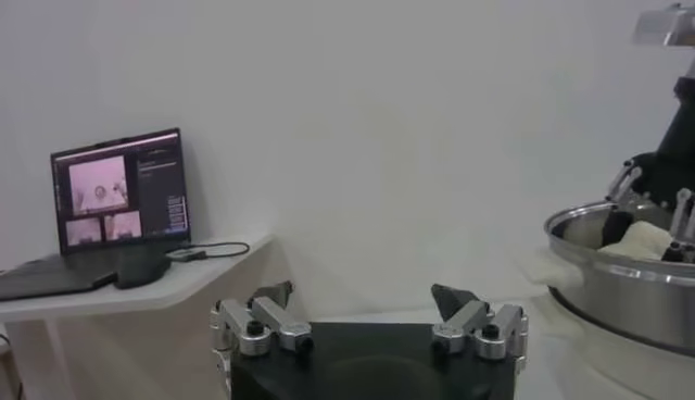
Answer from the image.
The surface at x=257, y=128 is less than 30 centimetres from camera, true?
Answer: no
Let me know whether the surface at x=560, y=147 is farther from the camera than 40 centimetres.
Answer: yes
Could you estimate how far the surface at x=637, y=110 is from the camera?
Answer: 63.1 centimetres
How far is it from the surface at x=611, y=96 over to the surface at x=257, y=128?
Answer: 68.1 centimetres
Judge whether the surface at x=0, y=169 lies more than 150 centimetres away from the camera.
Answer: no
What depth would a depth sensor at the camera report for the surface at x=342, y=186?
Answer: 74.6 centimetres
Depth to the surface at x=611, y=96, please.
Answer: 63.7 centimetres
